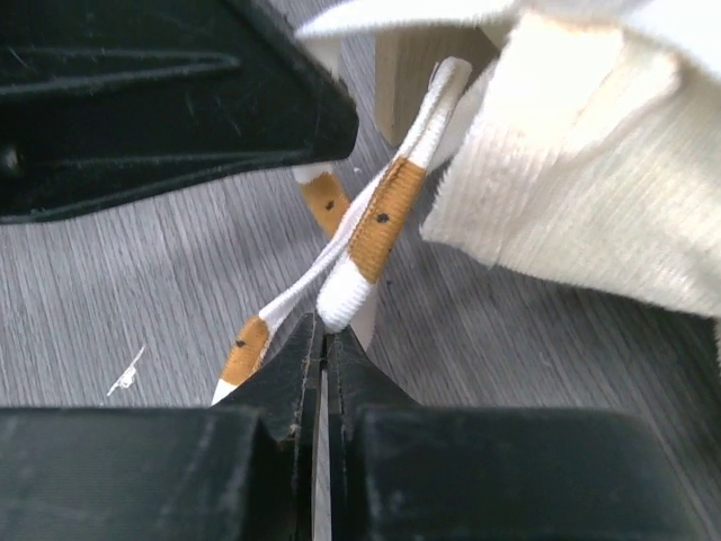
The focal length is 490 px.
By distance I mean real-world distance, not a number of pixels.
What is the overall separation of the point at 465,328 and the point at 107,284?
148 mm

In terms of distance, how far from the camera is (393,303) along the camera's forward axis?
0.637ft

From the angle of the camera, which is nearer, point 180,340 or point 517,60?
point 517,60

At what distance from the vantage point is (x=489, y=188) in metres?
0.085

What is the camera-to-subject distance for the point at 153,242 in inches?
7.95

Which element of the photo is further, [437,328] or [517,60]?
[437,328]

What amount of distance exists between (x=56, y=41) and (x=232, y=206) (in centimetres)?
12.7

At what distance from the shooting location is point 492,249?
95 millimetres

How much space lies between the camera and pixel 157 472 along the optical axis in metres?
0.031

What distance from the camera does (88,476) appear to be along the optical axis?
0.101 feet

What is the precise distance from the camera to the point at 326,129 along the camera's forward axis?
0.374 ft

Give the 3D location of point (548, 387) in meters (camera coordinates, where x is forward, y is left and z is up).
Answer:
(0.185, -0.070, -0.044)

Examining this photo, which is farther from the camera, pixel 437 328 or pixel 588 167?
pixel 437 328

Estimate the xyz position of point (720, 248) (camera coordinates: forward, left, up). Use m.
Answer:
(0.073, -0.052, 0.003)

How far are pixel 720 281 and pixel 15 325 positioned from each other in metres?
0.233

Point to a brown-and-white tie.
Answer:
(385,213)

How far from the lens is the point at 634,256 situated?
0.271 feet

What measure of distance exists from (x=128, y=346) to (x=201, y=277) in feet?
0.131
